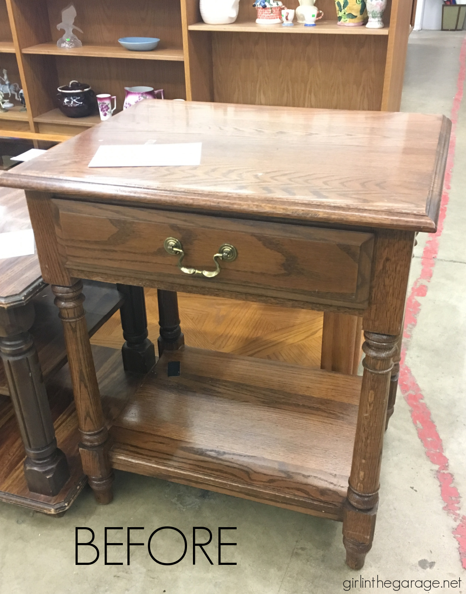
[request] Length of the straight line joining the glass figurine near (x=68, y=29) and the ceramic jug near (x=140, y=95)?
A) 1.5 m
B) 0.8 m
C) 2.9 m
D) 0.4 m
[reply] D)
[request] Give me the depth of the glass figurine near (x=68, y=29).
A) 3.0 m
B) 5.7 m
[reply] A)
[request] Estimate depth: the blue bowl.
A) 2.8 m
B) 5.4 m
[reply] A)
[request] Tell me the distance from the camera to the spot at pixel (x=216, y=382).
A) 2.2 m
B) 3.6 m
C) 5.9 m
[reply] A)
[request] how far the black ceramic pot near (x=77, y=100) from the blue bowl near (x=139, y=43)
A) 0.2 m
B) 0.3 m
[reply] B)
